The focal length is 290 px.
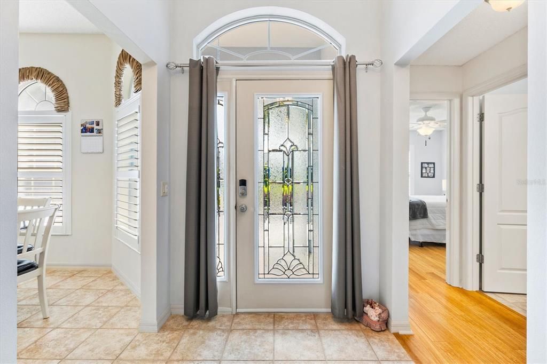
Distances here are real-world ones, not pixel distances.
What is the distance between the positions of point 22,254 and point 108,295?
93cm

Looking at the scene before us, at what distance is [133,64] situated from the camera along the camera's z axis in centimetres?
283

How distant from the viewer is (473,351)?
202cm

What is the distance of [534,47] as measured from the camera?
1.10 metres

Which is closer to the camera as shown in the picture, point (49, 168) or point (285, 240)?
point (285, 240)

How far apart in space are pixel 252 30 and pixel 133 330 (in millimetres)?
2723

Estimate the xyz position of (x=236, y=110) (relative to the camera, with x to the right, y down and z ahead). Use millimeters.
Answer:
(-323, -624, 2539)

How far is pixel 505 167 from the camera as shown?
9.86 ft

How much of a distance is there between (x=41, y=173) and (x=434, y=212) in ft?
19.5

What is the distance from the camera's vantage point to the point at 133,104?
9.59ft

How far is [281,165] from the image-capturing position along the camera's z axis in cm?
257

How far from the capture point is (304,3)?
2.51 metres

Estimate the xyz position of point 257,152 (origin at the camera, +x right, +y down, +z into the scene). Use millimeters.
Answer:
(-138, -255, 2557)

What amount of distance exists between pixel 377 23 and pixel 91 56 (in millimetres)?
3389

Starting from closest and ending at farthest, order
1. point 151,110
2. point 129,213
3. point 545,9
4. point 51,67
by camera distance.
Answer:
point 545,9
point 151,110
point 129,213
point 51,67

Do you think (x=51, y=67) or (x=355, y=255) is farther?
(x=51, y=67)

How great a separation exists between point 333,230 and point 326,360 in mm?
933

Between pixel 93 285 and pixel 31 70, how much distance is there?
9.09 feet

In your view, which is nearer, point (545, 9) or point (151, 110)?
point (545, 9)

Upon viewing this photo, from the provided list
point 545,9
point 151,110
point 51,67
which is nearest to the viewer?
point 545,9

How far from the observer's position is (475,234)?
3.16 meters

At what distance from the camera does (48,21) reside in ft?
11.1

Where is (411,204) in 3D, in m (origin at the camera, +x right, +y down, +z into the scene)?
(2.40, 0.39, 5.11)
